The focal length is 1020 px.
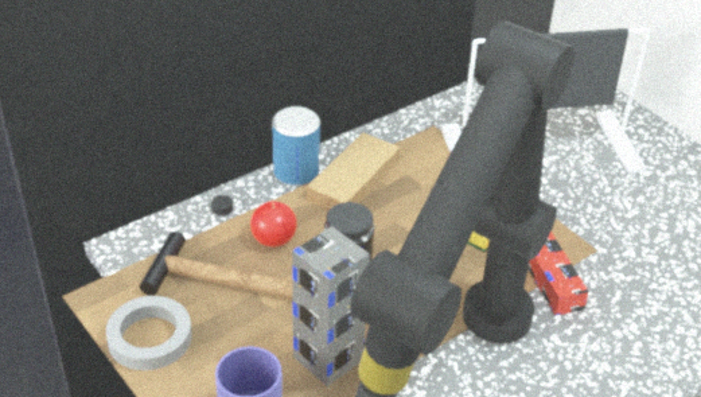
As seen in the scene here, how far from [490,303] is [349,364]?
0.211 m

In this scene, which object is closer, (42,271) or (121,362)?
(121,362)

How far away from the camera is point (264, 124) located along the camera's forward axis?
198.8cm

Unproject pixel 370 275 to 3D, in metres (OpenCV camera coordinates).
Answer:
(0.020, 0.074, 0.983)

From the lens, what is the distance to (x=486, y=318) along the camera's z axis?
4.607 ft

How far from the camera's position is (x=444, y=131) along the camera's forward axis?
5.764ft

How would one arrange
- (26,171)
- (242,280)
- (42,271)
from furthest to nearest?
1. (42,271)
2. (26,171)
3. (242,280)

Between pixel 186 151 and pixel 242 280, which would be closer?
pixel 242 280

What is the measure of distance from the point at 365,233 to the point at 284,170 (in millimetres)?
261

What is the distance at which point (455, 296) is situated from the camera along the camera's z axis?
99.0 centimetres

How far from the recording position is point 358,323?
4.344 ft

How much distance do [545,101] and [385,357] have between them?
0.323 meters

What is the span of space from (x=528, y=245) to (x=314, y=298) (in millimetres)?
277

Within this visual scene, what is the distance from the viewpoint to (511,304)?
1393 mm

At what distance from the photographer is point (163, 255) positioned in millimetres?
1490

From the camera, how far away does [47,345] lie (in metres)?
2.381

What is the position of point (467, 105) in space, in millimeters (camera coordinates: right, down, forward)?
(190, -150, 1646)
